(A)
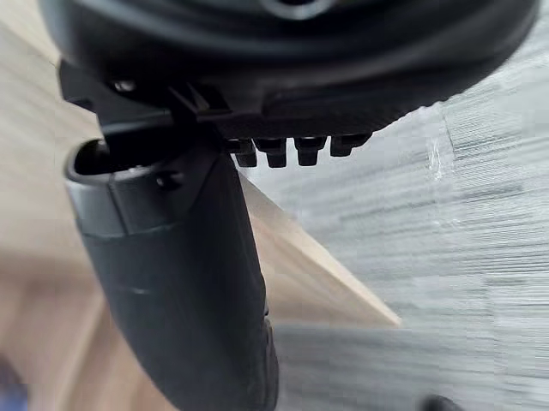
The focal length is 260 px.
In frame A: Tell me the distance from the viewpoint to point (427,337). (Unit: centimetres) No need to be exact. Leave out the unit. 57
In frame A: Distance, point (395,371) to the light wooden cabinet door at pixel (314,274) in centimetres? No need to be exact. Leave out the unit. 56
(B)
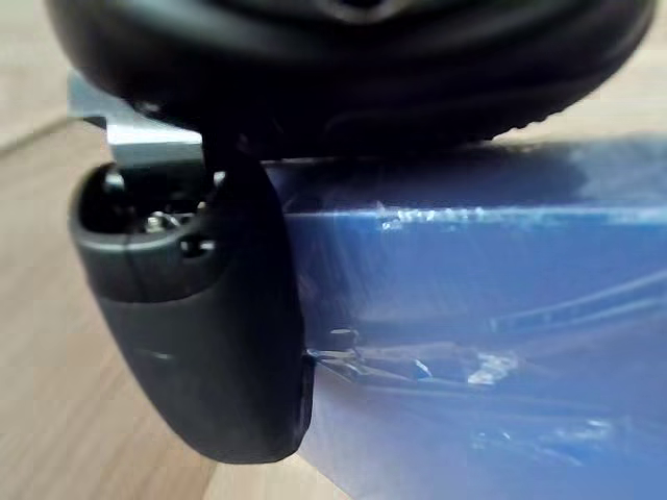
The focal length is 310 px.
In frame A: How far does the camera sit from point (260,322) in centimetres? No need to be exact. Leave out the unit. 8
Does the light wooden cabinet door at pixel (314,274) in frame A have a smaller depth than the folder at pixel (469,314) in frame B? Nope.
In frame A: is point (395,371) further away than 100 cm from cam Nope.
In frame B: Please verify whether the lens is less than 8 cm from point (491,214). Yep.
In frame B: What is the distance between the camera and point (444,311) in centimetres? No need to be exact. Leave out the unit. 8
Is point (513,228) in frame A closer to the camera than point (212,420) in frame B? Nope.
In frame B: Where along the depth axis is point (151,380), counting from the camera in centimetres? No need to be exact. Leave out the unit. 6
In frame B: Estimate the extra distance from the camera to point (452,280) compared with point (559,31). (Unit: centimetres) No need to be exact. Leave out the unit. 3
